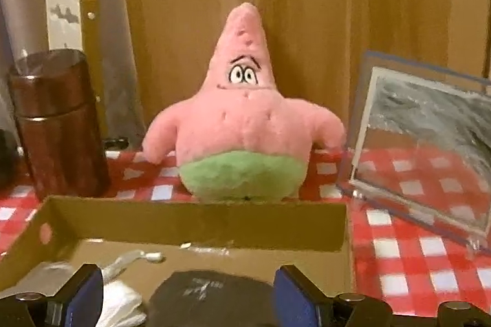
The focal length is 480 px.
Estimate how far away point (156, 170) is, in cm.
69.2
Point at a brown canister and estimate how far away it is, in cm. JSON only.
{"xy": [51, 90], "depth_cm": 56.7}
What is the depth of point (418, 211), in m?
0.507
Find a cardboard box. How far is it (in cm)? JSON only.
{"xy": [241, 238], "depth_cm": 51.4}
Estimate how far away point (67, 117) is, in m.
0.587
